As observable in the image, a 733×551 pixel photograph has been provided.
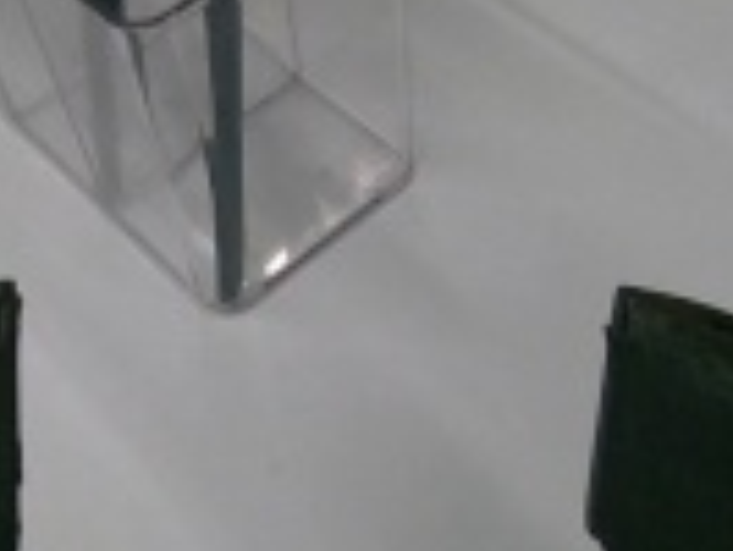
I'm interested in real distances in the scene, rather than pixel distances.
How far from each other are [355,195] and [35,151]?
84mm

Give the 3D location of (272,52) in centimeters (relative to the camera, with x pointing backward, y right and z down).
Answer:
(-21.1, -1.7, -3.9)

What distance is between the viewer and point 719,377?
0.085m

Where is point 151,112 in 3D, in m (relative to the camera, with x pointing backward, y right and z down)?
(-0.203, -0.037, -0.028)

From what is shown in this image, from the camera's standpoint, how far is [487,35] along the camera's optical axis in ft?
0.989

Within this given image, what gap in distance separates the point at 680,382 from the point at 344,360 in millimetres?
166

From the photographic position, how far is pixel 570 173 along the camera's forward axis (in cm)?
27.5

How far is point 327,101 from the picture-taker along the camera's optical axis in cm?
23.3

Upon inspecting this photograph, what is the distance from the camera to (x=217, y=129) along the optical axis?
214mm

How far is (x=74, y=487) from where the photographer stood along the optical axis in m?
0.238

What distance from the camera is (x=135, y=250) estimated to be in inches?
10.68

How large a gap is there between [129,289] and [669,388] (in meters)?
0.191

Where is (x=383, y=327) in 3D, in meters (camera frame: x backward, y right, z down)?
(-0.255, 0.003, 0.011)

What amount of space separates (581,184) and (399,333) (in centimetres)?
5.5

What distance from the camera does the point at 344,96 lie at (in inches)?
9.28

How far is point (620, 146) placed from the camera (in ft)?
0.916
